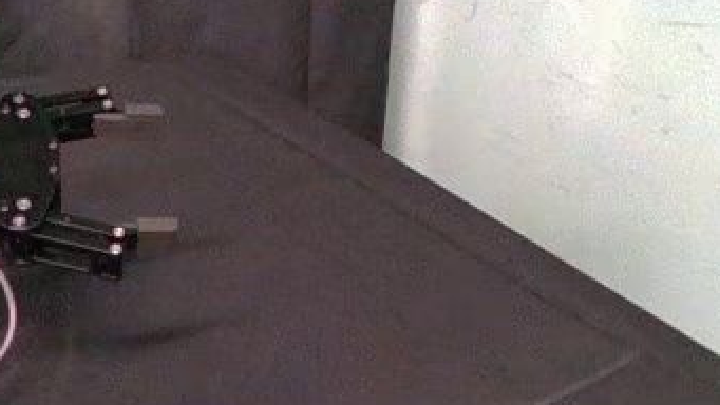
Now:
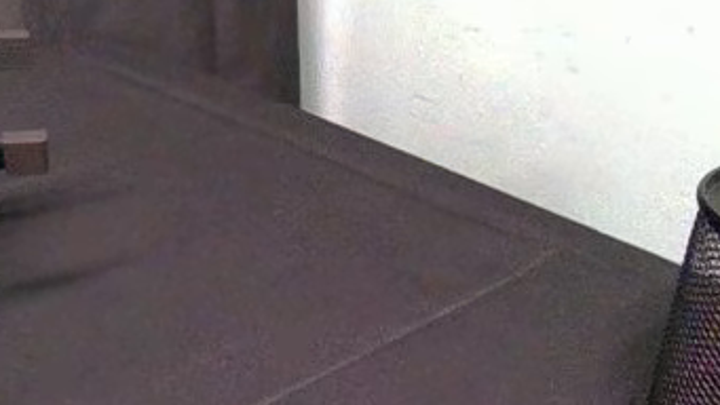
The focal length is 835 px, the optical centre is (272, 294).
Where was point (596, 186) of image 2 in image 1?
[676, 248]
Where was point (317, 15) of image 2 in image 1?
[410, 37]
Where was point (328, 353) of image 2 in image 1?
out of view
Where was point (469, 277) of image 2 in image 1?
[553, 373]
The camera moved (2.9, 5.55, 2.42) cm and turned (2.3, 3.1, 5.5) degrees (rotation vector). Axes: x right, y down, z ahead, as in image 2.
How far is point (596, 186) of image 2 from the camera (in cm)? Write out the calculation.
Same point in image 1: (676, 248)
Lens distortion: small
Corrected for the turn = (676, 248) rotated by (-2.3, -3.1, -5.5) degrees = (616, 247)
Disparity in y = 247 − 186 = 61 px
Pixels from centre = 247 − 294 = -47 px
Depth = (focal length × move down − pixels from centre × move ahead) / disparity = (835 × 5.55 − (-47) × 2.42) / 61 = (4634.25 − (-113.74)) / 61 = 4747.99 / 61 = 77.8 cm
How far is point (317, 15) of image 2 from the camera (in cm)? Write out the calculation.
Same point in image 1: (410, 37)
Lens distortion: small
Corrected for the turn = (410, 37) rotated by (-2.3, -3.1, -5.5) degrees = (340, 65)
Disparity in y = 65 − 15 = 50 px
Pixels from centre = 65 − 294 = -229 px
Depth = (focal length × move down − pixels from centre × move ahead) / disparity = (835 × 5.55 − (-229) × 2.42) / 50 = (4634.25 − (-554.18)) / 50 = 5188.43 / 50 = 103.8 cm
